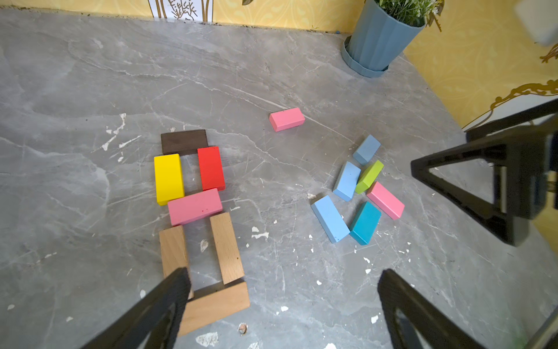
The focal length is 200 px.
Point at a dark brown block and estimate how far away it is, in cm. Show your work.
Location: (184, 141)
Opposite edges: (183, 131), (186, 154)
Size in pixels = √((186 − 183)² + (154 − 131)²) = 23 px
True size ≈ 3.4 cm
Depth = focal length × true size / size in pixels = 200 × 3.4 / 23 = 29.6 cm
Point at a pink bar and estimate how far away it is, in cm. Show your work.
Location: (195, 206)
Opposite edges: (190, 195), (198, 219)
Size in pixels = √((198 − 190)² + (219 − 195)²) = 25 px
True size ≈ 3.1 cm
Depth = focal length × true size / size in pixels = 200 × 3.1 / 25 = 24.8 cm
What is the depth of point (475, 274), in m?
0.326
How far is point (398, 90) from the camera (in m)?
0.506
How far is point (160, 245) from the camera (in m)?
0.218
